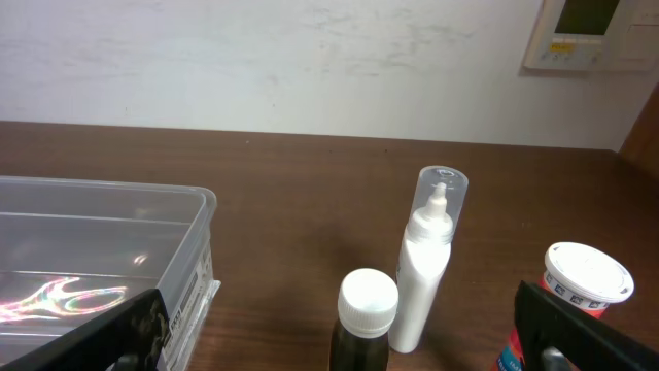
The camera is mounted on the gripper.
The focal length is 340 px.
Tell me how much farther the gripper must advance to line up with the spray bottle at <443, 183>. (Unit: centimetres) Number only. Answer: 12
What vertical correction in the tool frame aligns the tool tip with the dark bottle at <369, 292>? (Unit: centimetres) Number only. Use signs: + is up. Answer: -5
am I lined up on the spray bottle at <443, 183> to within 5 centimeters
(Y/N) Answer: N
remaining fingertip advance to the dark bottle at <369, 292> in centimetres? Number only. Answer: 6
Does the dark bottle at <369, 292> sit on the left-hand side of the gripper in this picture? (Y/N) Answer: N
